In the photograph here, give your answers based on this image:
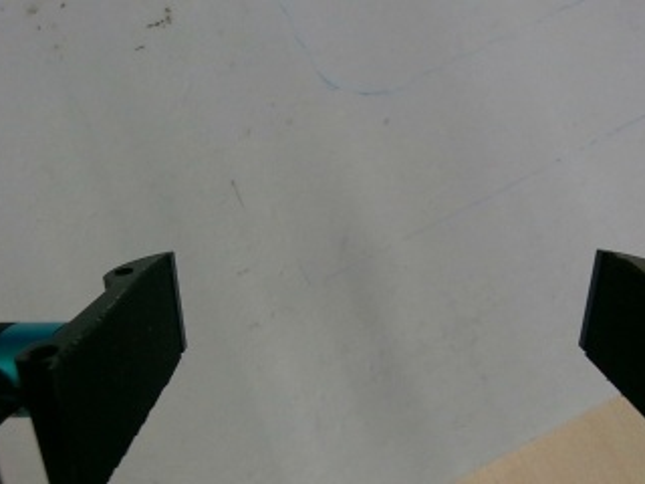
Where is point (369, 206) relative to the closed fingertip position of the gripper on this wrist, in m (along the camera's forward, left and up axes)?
(0.112, -0.013, 0.024)

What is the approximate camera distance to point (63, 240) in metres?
0.219

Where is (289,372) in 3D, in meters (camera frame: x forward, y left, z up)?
(0.220, 0.016, -0.065)

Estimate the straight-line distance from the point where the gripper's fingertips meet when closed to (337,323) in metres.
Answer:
0.115

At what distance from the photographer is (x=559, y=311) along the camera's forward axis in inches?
8.87

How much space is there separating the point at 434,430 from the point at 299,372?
0.246 ft

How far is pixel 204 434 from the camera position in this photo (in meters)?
0.218

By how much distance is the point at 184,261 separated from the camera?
8.68 inches

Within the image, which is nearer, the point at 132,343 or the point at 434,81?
the point at 132,343

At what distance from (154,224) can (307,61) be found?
11.4 cm

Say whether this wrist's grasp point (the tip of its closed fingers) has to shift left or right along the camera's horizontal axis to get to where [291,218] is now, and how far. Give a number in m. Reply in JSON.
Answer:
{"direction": "left", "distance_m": 0.027}

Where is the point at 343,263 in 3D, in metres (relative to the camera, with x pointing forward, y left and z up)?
(0.223, -0.011, -0.011)

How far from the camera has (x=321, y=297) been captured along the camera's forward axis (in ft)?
0.728

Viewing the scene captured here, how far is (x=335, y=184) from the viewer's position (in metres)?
0.224

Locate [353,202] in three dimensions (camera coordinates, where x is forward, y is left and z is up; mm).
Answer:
(224, -16, 20)

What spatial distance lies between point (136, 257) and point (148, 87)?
3.37 inches

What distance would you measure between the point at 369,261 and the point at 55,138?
16.9cm

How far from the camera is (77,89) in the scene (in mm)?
222

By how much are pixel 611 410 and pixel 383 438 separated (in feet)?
0.396

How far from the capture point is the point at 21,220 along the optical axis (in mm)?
219

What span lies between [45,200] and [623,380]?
0.799ft

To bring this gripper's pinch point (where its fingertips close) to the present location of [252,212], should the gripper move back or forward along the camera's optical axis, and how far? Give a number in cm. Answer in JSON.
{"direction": "forward", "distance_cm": 11.0}

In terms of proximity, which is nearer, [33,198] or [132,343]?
[132,343]

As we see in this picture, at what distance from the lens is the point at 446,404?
0.222 metres
